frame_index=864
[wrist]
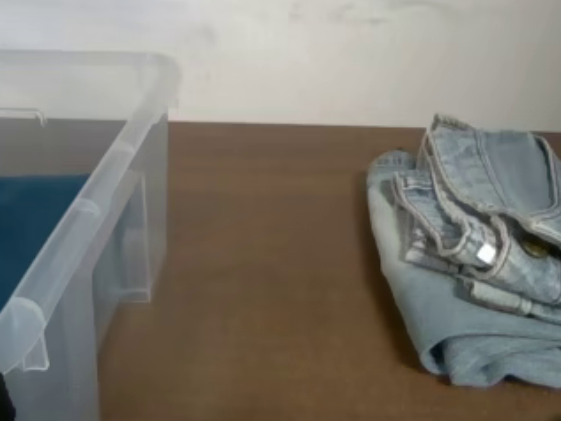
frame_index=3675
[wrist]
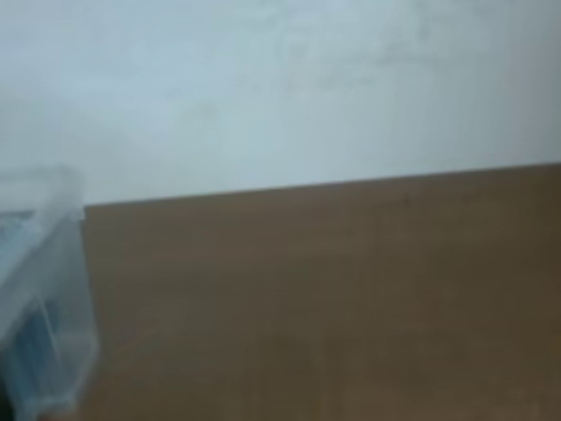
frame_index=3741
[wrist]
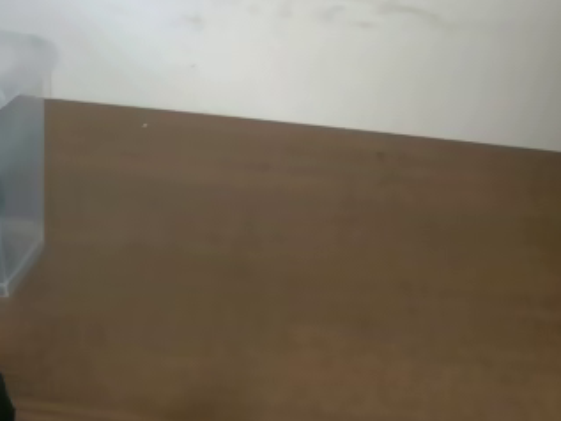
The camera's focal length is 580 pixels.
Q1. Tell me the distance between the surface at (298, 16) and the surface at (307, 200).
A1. 204 millimeters

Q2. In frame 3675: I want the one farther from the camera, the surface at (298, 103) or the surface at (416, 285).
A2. the surface at (298, 103)

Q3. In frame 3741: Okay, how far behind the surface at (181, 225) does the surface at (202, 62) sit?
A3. 161 millimeters

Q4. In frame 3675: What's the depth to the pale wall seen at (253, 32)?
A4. 575 millimeters

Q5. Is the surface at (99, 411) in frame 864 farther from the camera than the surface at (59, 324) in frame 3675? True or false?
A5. false

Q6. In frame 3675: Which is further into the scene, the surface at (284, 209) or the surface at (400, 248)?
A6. the surface at (284, 209)

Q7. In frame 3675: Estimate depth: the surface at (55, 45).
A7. 582 millimeters

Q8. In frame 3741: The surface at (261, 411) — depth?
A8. 299 millimeters

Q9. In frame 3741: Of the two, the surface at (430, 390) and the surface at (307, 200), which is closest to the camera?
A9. the surface at (430, 390)

